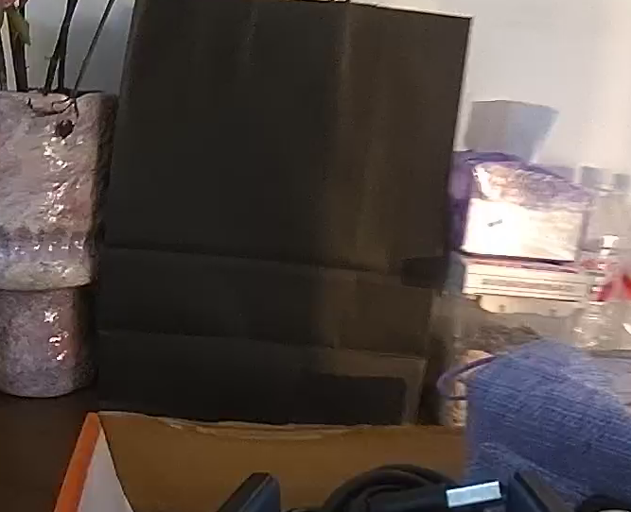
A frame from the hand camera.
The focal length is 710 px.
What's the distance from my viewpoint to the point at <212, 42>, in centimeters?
50.1 centimeters
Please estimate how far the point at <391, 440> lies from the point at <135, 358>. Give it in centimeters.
23.2 centimeters
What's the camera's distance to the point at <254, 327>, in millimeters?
536 millimeters
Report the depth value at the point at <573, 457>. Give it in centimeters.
18.1 centimeters
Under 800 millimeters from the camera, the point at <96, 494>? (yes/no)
yes
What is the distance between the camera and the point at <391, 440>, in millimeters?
394 millimeters
